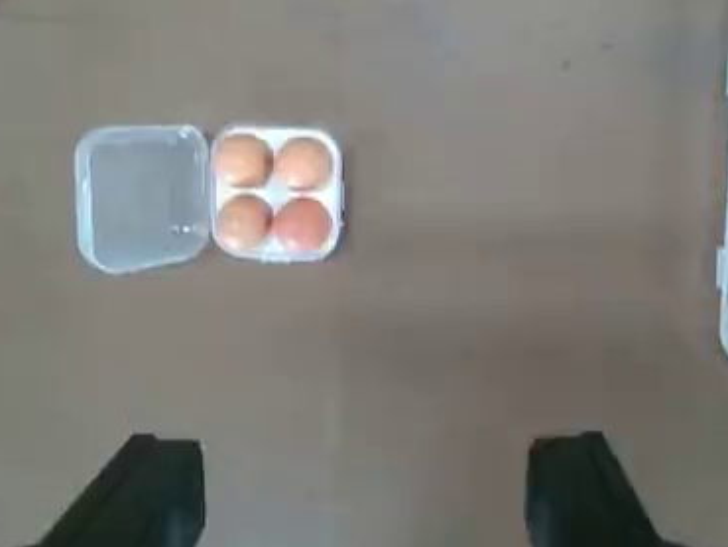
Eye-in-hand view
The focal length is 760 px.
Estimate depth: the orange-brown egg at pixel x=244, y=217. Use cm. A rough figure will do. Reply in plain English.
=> That's 57 cm.
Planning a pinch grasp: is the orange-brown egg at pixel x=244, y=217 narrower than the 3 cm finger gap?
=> No
